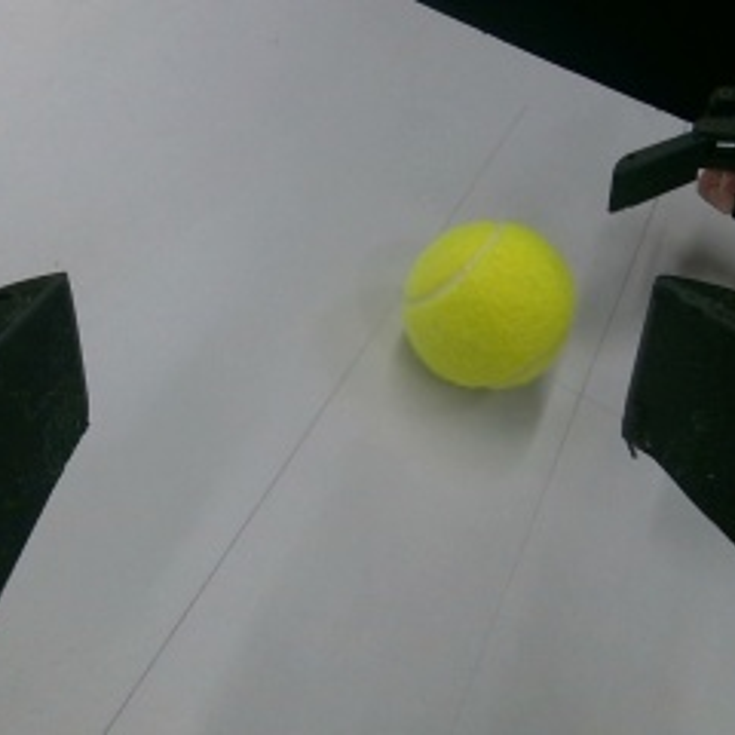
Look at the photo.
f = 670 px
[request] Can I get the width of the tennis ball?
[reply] 0.063 m
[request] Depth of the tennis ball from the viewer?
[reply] 0.240 m
